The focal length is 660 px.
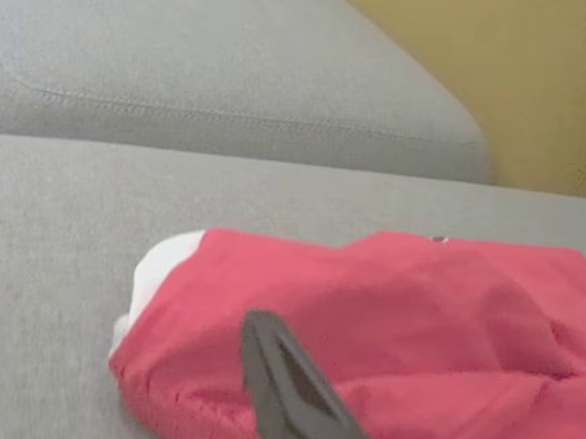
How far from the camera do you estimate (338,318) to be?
24.7cm

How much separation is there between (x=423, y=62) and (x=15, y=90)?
602mm

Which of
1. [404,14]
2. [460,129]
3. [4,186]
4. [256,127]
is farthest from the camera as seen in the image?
[404,14]

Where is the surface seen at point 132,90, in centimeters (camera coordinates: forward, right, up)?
(60.9, -14.7, 12.1)

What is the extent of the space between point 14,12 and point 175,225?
0.444 meters

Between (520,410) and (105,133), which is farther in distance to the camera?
(105,133)

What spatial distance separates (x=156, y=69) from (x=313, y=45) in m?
0.215

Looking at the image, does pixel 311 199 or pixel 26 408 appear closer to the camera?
pixel 26 408

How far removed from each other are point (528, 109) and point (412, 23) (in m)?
0.280

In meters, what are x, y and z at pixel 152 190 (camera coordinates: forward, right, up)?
(0.399, -0.084, 0.019)

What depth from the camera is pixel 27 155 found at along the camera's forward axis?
0.403 metres

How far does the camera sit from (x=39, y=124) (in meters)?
0.569

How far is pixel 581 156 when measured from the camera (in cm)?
78.3

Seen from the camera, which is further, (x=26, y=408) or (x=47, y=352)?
(x=47, y=352)

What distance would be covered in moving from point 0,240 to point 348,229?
20.7cm

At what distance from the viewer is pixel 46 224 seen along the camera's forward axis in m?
0.330

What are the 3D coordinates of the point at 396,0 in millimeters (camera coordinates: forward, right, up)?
(1077, 144, 322)

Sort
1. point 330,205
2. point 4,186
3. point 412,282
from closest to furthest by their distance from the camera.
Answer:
point 412,282 → point 4,186 → point 330,205

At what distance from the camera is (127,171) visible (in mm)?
416

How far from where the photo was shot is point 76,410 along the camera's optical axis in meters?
0.238

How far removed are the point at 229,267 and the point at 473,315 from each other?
0.296 feet

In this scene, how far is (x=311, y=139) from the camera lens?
2.241 ft

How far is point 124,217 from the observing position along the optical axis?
0.360 m
